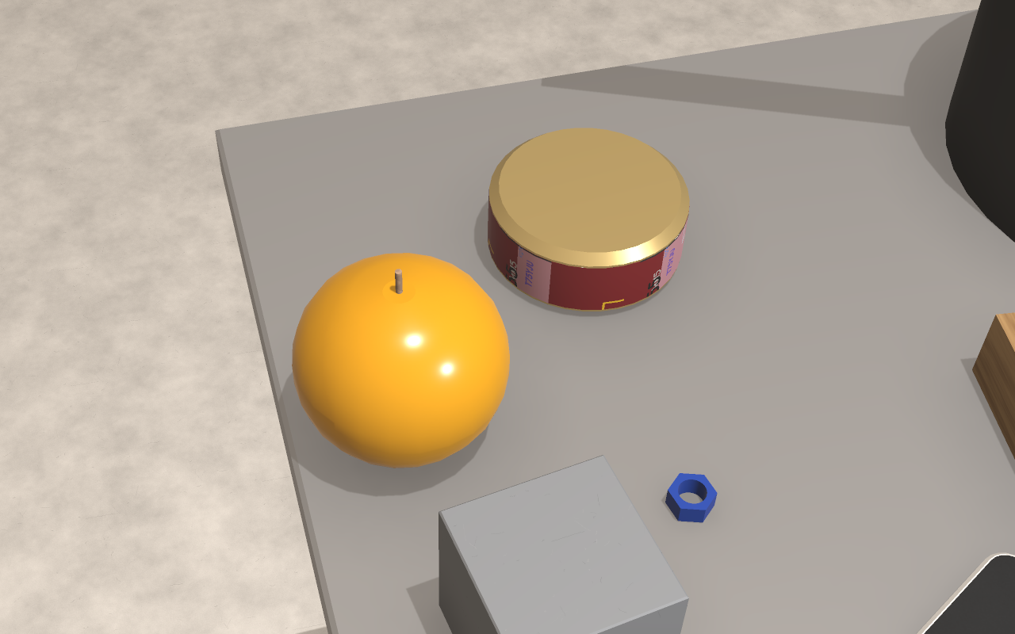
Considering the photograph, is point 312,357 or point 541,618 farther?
point 312,357

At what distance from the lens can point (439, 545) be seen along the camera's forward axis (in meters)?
0.472

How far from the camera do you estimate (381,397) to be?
1.613 ft

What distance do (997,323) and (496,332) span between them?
0.202 metres

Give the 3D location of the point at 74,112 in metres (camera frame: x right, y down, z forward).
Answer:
(-0.636, -0.300, 2.091)

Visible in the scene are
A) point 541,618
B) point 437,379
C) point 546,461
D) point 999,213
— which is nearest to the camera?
point 541,618

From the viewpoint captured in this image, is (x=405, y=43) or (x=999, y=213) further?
(x=405, y=43)

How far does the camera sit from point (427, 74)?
217.7cm

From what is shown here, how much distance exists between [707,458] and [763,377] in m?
0.049

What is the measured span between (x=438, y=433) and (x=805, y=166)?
0.842 ft

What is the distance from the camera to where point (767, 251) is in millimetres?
626

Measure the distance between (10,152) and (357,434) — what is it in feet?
5.529

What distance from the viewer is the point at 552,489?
0.465 m

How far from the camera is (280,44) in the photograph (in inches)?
87.21

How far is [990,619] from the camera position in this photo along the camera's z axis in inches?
19.56

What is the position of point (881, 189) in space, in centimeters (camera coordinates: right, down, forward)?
(17.2, -5.9, 65.6)

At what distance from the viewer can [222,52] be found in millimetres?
2197
